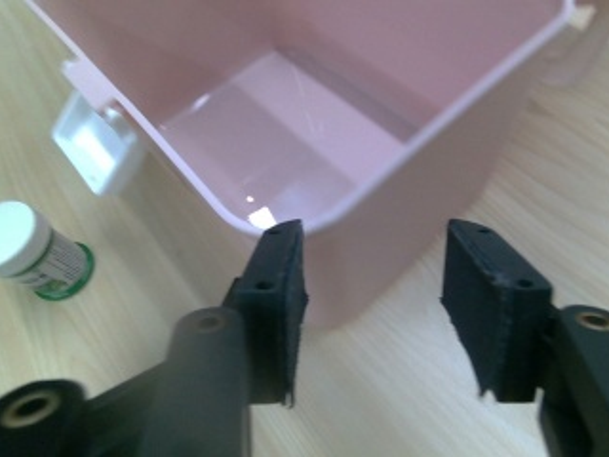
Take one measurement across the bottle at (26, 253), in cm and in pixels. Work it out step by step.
True size ≈ 3.8 cm
Opposite edges: (15, 280), (42, 215)
Size in pixels = sqrt((42 - 15)^2 + (280 - 215)^2) = 70 px
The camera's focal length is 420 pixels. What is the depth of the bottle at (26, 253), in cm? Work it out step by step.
Distance = focal length * true size / size in pixels = 420 * 3.8 / 70 = 22.8 cm
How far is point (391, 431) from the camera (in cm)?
20.5
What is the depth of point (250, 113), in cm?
30.8
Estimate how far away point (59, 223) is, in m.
0.282
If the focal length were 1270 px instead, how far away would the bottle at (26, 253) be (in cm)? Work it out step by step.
Distance = focal length * true size / size in pixels = 1270 * 3.8 / 70 = 68.9 cm
